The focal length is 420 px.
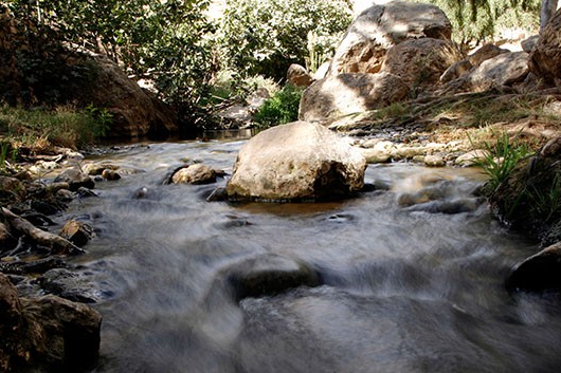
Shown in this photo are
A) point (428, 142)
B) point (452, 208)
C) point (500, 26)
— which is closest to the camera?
point (452, 208)

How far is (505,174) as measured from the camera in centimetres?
314

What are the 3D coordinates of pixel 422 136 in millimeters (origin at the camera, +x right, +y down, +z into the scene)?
(2238, -780, 6622)

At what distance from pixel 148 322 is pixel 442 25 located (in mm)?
12976

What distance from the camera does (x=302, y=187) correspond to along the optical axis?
12.4 feet

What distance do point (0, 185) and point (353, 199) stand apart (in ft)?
10.00

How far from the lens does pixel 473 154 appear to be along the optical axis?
4.83 m

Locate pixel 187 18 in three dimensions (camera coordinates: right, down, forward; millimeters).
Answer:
(-2644, -4812, 12340)

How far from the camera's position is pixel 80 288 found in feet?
7.01

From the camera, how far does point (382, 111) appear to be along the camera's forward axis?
8725 millimetres

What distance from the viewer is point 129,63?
44.4 feet

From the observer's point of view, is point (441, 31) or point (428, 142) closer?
point (428, 142)

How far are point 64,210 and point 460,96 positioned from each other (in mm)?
6743

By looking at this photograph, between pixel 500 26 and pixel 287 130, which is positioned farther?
pixel 500 26

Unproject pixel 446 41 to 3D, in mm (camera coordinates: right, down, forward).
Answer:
(4421, -3865, 11277)

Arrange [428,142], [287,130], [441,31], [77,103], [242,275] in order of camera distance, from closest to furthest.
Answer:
[242,275] → [287,130] → [428,142] → [77,103] → [441,31]

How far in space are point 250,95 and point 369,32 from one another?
16.7ft

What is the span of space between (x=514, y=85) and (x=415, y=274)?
21.9ft

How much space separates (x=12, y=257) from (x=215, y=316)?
1325 millimetres

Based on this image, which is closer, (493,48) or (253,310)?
(253,310)

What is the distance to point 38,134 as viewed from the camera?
6.69 m

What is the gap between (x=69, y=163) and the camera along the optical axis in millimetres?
6125

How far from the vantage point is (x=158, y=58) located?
1267 centimetres
